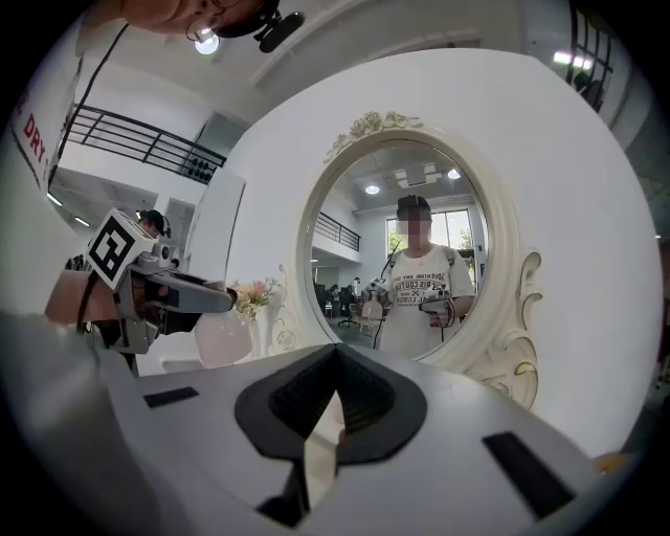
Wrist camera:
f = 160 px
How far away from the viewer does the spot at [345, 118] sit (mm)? 473
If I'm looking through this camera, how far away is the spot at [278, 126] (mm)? 950
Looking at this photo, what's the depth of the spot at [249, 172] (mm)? 1082
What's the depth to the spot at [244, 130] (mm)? 3167
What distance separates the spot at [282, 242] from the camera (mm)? 549
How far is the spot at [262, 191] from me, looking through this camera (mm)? 784
